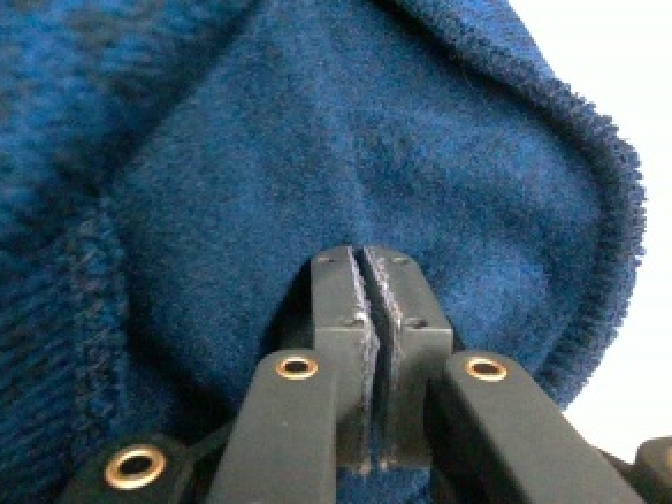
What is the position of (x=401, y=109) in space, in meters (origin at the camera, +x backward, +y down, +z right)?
(-0.112, -0.032, 0.015)

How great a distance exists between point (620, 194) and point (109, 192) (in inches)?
4.00

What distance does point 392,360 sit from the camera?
2.97 inches

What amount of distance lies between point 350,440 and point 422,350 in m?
0.018

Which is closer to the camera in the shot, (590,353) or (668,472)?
(668,472)

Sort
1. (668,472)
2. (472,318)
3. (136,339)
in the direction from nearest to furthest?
(668,472), (136,339), (472,318)

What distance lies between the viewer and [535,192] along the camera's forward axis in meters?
0.108

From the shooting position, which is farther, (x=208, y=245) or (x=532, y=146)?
(x=532, y=146)

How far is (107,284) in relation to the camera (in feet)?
0.252

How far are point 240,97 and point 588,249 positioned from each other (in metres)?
0.080

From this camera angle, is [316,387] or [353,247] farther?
[353,247]

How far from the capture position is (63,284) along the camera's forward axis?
0.074 meters

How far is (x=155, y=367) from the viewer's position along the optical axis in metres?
0.087

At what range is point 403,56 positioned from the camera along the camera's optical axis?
116 mm

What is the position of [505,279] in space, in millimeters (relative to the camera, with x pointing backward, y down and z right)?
(-109, 6, 36)

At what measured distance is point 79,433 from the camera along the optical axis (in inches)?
3.24

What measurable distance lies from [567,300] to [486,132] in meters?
0.042

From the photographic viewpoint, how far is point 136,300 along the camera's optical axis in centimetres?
8.3

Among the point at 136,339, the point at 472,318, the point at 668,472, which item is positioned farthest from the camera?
the point at 472,318

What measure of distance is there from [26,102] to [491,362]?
81 millimetres

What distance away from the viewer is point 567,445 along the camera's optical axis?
0.055 metres

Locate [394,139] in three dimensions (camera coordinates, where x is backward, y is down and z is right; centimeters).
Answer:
(-10.8, -2.4, 1.2)

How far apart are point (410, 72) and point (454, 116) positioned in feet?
0.047
